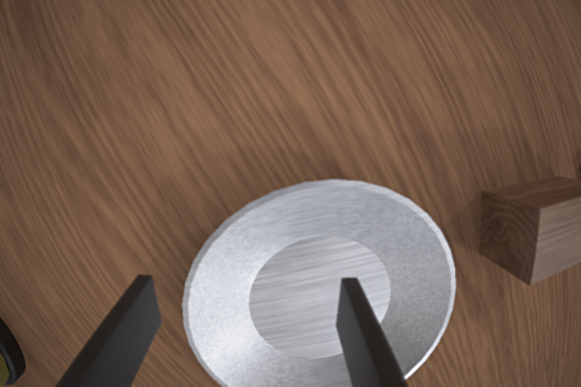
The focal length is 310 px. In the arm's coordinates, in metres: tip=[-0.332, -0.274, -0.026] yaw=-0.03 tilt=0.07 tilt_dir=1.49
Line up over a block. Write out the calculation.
Block: pixel (542, 226)
Spot straight below the gripper: (253, 254)
Offset right in the picture ≈ 0.141 m
Offset up in the picture ≈ 0.023 m
Picture right, in the arm's axes = (cos(yaw), sin(yaw)) = (cos(-0.03), sin(-0.03)) = (1.000, -0.030)
Picture up, in the arm's axes = (-sin(yaw), cos(yaw)) = (0.030, 1.000)
Move = offset right × picture right + offset up × picture up = 0.141 × (1.000, -0.030) + 0.023 × (0.030, 1.000) = (0.142, 0.019) m
Goal = tip + move = (-0.332, -0.274) + (0.142, 0.019) = (-0.190, -0.255) m
Distance to move = √(0.142² + 0.019²) = 0.143 m
Lined up already (within 0.02 m)? 0.143 ≥ 0.02, so no
